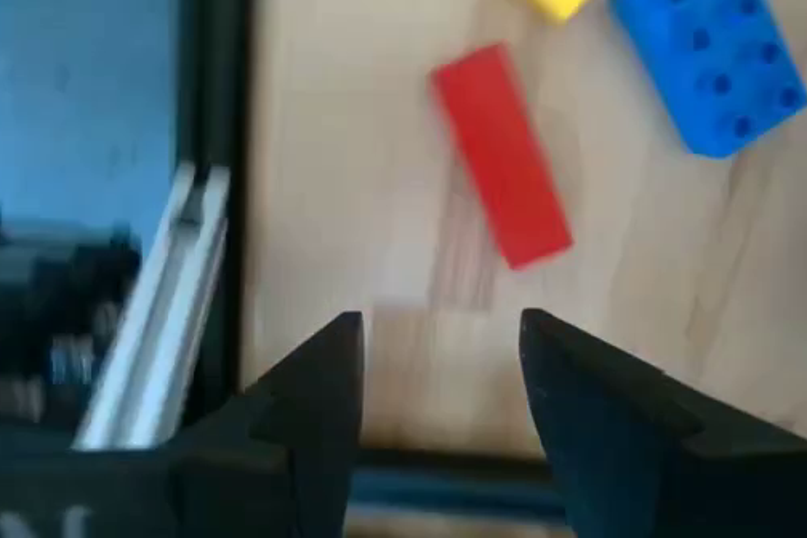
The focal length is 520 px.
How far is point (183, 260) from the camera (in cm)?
16.6
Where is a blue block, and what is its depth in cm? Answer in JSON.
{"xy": [692, 10], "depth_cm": 15.9}
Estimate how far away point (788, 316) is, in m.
0.199
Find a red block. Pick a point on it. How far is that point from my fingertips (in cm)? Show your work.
Where the fingertips would meet: at (446, 333), depth ≈ 10.9 cm
Red block: at (474, 84), depth ≈ 17.3 cm
Ahead = object depth - fingertip depth = 17.3 - 10.9 = 6.4 cm
Right of the fingertips ≈ 1.6 cm
Down from the fingertips ≈ -7.3 cm
Total distance = sqrt(ahead^2 + right^2 + down^2) = sqrt(6.4^2 + 1.6^2 + (-7.3)^2) = 9.8 cm
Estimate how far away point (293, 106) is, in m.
0.180
